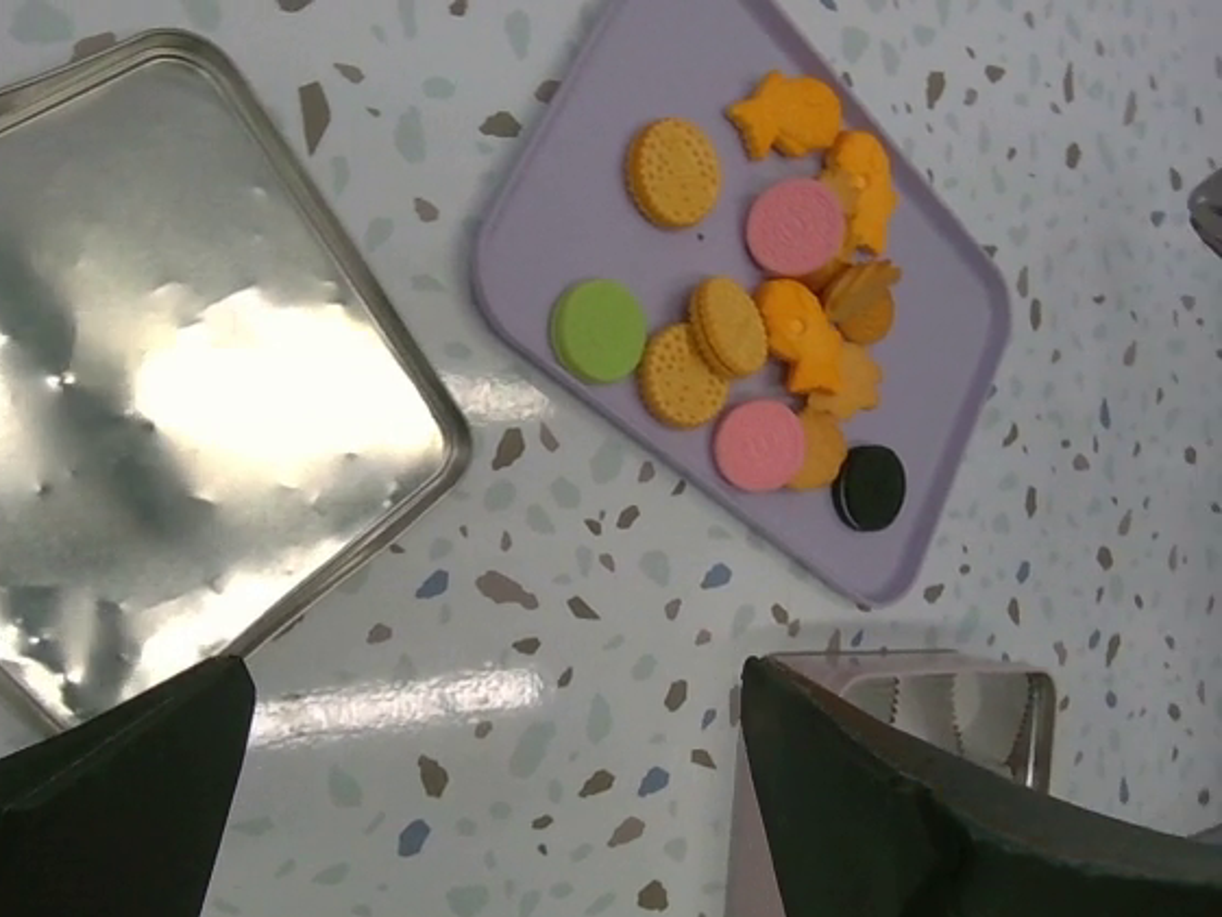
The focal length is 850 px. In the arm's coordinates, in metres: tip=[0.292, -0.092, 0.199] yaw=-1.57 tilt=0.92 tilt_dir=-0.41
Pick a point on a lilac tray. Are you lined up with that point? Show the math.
Lilac tray: pixel (560, 227)
Spot straight below the gripper: (275, 585)
Error right in the image ~ 0.119 m
Error up in the image ~ 0.149 m
Image right, in the arm's axes = (cos(yaw), sin(yaw)) = (cos(-1.57), sin(-1.57)) = (0.001, -1.000)
Image up, in the arm's axes = (-sin(yaw), cos(yaw)) = (1.000, 0.001)
Move = error right * image right + error up * image up = 0.119 * (0.001, -1.000) + 0.149 * (1.000, 0.001) = (0.149, -0.119) m
Goal = tip + move = (0.292, -0.092) + (0.149, -0.119) = (0.441, -0.211) m
Length of the move = sqrt(0.149**2 + (-0.119)**2) = 0.191 m
Lined up (within 0.02 m)? 0.191 >= 0.02, so no
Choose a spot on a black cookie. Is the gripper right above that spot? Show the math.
Black cookie: pixel (870, 488)
Spot straight below the gripper: (275, 585)
Error right in the image ~ 0.304 m
Error up in the image ~ 0.040 m
Image right, in the arm's axes = (cos(yaw), sin(yaw)) = (cos(-1.57), sin(-1.57)) = (0.001, -1.000)
Image up, in the arm's axes = (-sin(yaw), cos(yaw)) = (1.000, 0.001)
Move = error right * image right + error up * image up = 0.304 * (0.001, -1.000) + 0.040 * (1.000, 0.001) = (0.040, -0.304) m
Goal = tip + move = (0.292, -0.092) + (0.040, -0.304) = (0.332, -0.396) m
Length of the move = sqrt(0.040**2 + (-0.304)**2) = 0.307 m
Lined up (within 0.02 m)? 0.307 >= 0.02, so no
